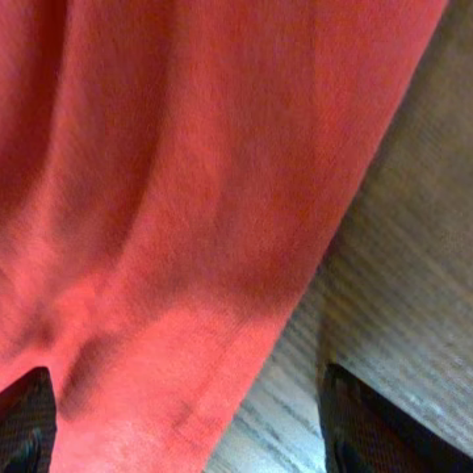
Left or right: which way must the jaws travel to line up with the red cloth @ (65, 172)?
Left

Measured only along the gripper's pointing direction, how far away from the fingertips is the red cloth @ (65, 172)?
0.015 meters

